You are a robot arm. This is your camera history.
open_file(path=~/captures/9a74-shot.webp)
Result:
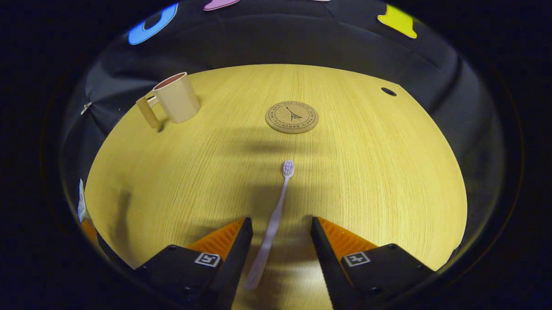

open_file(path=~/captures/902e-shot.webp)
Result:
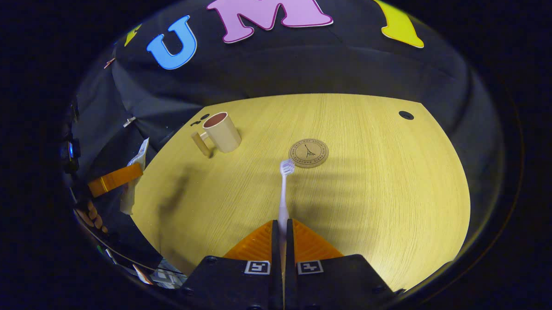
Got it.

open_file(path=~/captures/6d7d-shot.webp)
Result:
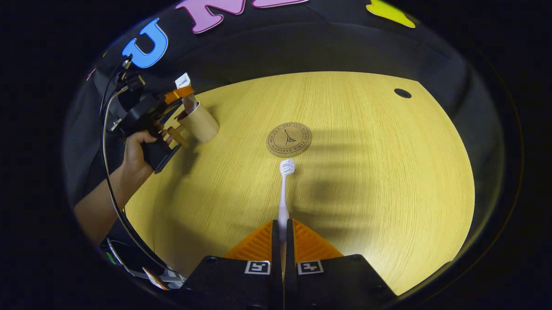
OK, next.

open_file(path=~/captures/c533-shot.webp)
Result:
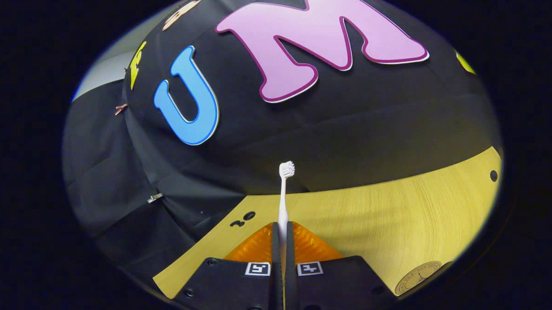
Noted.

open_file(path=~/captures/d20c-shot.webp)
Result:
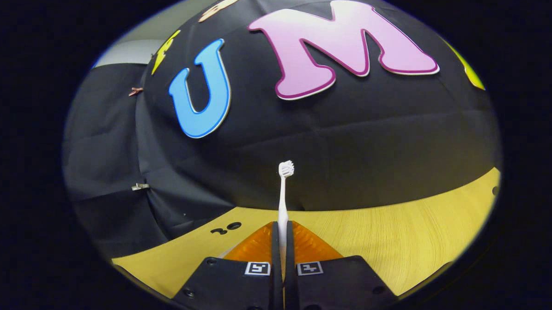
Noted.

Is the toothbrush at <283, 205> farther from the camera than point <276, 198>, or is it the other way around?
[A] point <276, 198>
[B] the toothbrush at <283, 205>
A
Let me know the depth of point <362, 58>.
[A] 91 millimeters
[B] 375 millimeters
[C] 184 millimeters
C
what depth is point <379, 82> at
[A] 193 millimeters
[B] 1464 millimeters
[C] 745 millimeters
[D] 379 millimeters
A
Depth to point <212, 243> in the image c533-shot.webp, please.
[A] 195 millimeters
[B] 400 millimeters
B
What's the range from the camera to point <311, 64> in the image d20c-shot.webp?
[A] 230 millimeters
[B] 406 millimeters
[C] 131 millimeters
A
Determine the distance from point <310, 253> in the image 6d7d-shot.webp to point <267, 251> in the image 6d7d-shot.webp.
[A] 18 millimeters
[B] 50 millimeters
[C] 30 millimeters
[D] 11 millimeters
C
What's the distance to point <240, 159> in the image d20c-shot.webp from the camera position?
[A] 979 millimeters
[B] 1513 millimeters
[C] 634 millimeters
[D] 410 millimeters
D
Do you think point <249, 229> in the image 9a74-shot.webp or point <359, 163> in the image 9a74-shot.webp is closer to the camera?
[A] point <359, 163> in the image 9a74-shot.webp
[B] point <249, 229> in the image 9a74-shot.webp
B
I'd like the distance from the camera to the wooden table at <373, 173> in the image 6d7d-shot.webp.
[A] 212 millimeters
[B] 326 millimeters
A
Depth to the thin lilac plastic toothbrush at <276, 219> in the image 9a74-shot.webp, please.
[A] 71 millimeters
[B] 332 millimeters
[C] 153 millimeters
C
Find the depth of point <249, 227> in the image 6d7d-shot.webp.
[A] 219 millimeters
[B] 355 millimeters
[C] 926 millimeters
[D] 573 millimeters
A
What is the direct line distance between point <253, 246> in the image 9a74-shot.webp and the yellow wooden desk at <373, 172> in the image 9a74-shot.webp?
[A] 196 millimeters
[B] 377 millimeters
A
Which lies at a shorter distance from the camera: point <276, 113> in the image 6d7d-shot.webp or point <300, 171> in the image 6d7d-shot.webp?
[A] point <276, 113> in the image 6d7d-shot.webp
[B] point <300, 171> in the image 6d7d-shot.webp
B
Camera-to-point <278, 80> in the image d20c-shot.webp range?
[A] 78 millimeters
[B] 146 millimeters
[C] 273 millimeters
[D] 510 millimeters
C
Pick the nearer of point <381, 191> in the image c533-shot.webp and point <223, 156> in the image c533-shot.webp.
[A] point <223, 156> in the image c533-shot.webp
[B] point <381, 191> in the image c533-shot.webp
B
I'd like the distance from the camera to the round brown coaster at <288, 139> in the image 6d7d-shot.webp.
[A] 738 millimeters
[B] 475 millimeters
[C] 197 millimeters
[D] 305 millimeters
D
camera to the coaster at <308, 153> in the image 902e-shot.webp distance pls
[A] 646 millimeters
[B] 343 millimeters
B
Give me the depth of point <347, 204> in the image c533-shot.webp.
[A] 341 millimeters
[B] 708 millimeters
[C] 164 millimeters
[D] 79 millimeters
A
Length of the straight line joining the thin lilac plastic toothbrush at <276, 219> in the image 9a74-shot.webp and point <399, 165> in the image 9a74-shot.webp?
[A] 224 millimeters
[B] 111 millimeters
A
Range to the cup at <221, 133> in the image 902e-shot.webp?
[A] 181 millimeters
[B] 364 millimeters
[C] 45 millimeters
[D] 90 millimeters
B
